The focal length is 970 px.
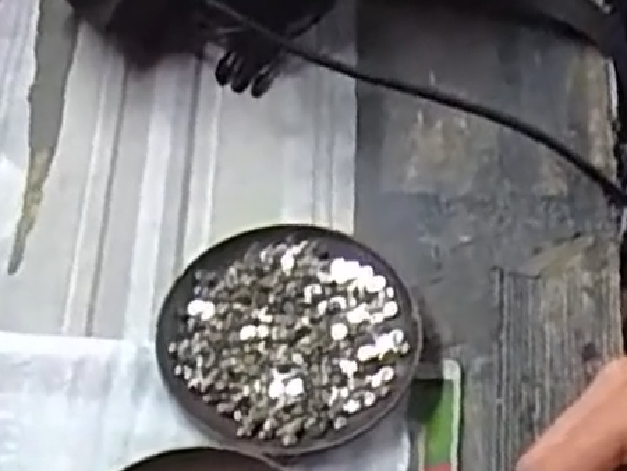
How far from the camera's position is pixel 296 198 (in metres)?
0.494

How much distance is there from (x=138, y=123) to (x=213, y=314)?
132 millimetres

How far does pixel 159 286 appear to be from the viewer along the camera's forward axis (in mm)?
474

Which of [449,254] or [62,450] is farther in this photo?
[449,254]

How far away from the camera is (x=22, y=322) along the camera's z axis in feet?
1.512

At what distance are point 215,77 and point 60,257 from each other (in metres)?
0.131

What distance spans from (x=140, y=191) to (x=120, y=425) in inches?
5.17

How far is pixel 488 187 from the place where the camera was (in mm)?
492

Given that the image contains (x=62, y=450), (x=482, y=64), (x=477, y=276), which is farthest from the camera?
(x=482, y=64)

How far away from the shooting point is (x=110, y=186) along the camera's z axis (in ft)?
1.647

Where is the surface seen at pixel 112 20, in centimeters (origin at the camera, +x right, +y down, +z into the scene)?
(-10.7, -11.3, 52.5)

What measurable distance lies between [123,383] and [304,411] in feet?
0.284

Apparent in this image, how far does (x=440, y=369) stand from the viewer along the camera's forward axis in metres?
0.439

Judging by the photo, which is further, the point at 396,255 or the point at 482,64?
the point at 482,64

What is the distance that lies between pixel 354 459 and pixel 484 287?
10.9 cm

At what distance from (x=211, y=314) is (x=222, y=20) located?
6.59 inches

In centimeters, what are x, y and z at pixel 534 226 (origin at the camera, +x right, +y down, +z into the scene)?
(10.7, -0.4, 47.8)

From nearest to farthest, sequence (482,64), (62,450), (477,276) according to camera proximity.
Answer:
(62,450), (477,276), (482,64)

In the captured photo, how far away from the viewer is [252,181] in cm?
50.1

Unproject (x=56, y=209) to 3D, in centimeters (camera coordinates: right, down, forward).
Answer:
(-13.2, -1.3, 49.9)

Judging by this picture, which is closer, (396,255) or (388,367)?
(388,367)

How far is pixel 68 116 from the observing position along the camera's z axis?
0.531 meters

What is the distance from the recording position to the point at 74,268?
1.574 feet
